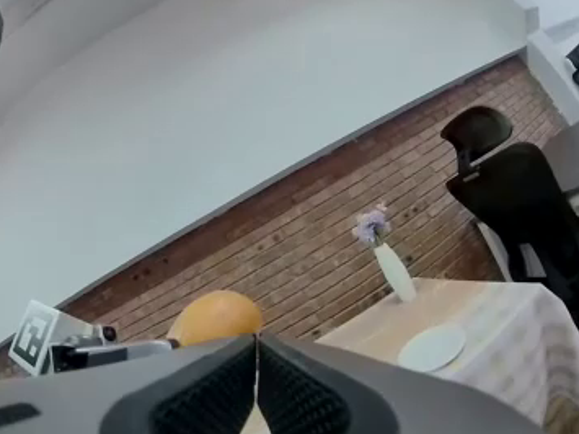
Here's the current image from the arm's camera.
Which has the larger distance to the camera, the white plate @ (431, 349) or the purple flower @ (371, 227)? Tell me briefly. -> I think the purple flower.
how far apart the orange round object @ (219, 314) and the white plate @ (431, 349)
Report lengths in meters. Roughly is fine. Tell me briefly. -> Estimated: 0.51 m.
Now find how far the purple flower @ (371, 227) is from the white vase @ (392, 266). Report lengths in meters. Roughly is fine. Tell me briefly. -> Estimated: 0.15 m.
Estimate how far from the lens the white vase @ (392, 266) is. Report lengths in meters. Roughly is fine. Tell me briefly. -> Estimated at 0.76 m.
